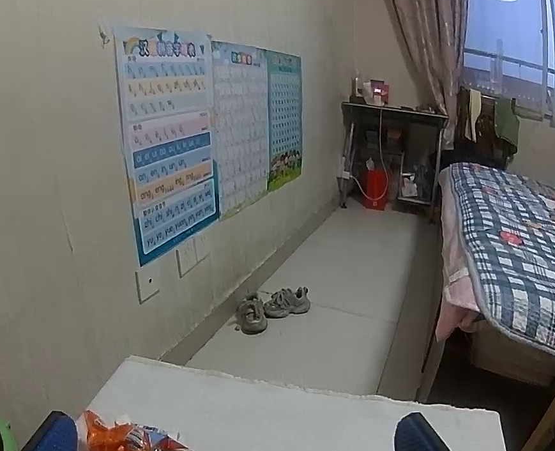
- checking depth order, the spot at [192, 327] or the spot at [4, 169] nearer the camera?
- The spot at [4, 169]
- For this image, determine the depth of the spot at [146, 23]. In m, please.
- About 0.82 m
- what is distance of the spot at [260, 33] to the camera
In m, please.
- About 1.35 m
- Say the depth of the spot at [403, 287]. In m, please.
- About 1.66 m
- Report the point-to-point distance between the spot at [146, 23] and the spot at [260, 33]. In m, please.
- About 0.63 m
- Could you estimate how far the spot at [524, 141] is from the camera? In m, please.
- About 2.44 m
